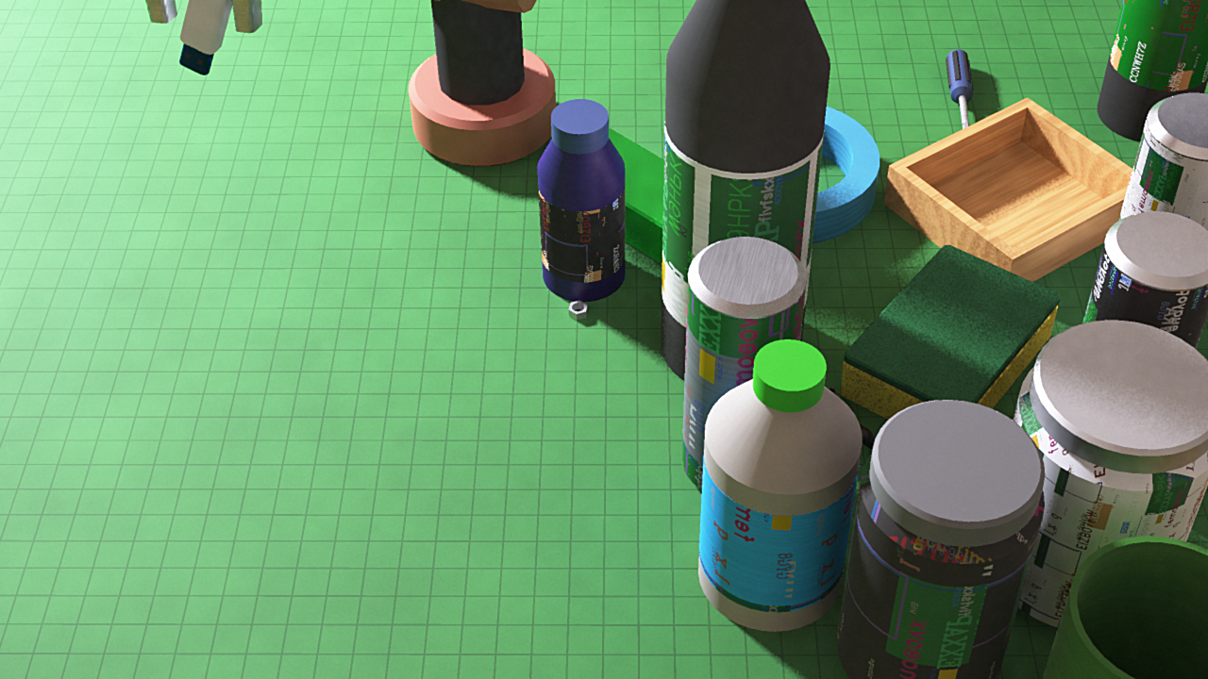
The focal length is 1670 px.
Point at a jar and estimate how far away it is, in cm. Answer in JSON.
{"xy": [940, 544], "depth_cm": 65.5}
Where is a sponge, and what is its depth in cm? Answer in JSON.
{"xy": [949, 337], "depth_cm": 86.3}
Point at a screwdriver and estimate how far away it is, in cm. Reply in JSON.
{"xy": [960, 81], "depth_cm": 104.9}
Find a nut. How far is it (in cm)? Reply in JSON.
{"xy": [578, 306], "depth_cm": 92.5}
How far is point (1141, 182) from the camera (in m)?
0.84
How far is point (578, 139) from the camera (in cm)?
86.0
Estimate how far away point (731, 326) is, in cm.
74.0
